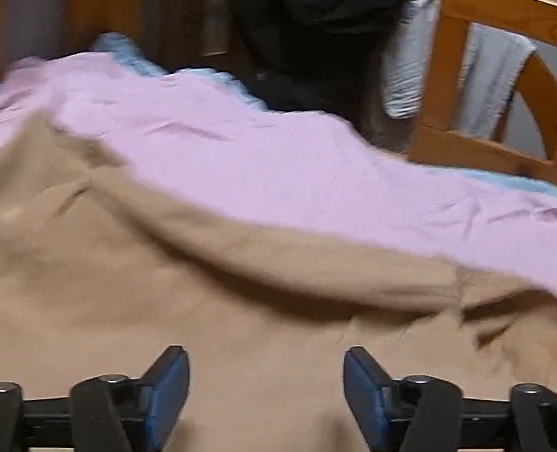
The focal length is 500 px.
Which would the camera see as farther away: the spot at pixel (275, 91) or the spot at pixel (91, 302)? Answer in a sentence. Of the spot at pixel (275, 91) and the spot at pixel (91, 302), the more distant from the viewpoint is the spot at pixel (275, 91).
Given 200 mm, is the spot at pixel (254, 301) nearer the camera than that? No.
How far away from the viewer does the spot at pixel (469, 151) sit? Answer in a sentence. The spot at pixel (469, 151) sits 621 mm from the camera.
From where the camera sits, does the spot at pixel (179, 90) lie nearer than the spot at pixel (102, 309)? No.
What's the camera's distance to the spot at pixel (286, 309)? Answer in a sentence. From the look of it, the spot at pixel (286, 309) is 268 mm from the camera.
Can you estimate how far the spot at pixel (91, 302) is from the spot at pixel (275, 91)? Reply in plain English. Straight-line distance, the spot at pixel (275, 91) to the spot at pixel (91, 302): 784 mm.
